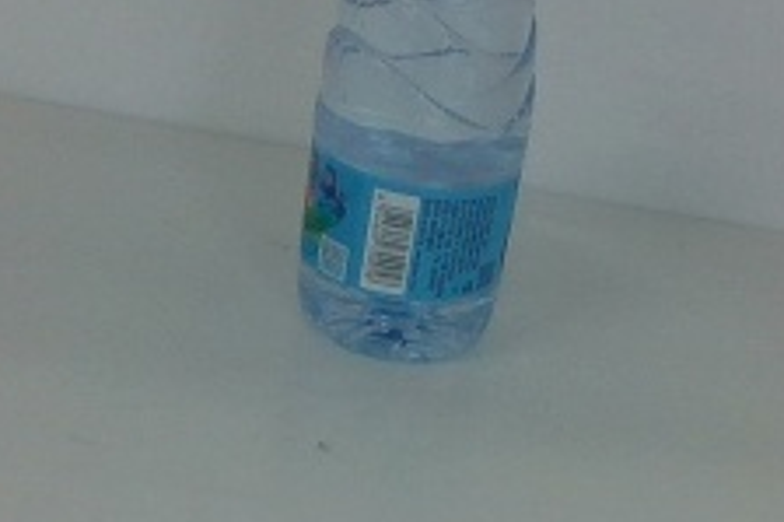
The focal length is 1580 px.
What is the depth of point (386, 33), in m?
0.45
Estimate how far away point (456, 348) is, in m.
0.51
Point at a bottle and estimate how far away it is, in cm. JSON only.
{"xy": [428, 50], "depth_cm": 44.7}
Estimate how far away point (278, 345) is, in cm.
50.0
